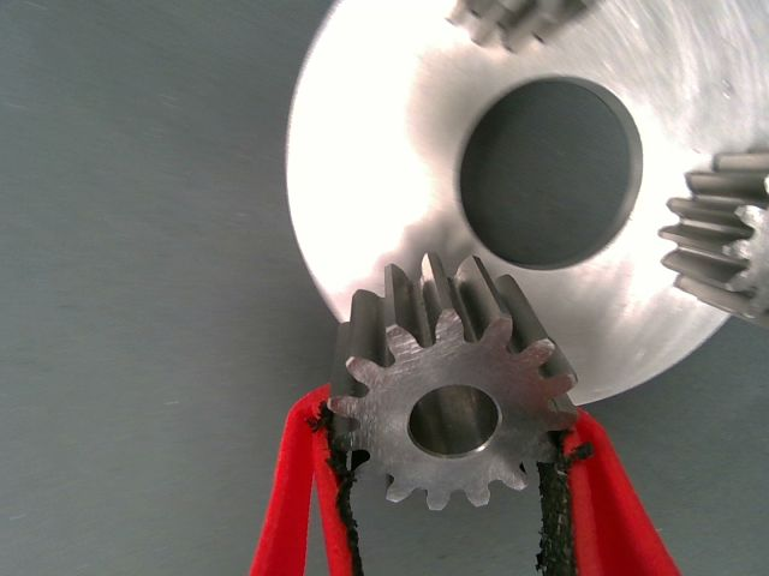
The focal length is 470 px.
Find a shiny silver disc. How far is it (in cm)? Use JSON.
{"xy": [397, 89], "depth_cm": 11.2}
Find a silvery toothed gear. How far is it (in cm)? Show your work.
Position in the image: (452, 381)
Edge pixels: (346, 448), (538, 323)
Span in the image = √((538 - 346)² + (448 - 323)²) = 229 px
True span ≈ 3.8 cm
Distance from the camera = focal length × true span / span in the image = 470 × 3.8 / 229 = 7.8 cm
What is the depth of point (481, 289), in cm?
8.1
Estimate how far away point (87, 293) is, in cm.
13.0
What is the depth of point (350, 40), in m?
0.109
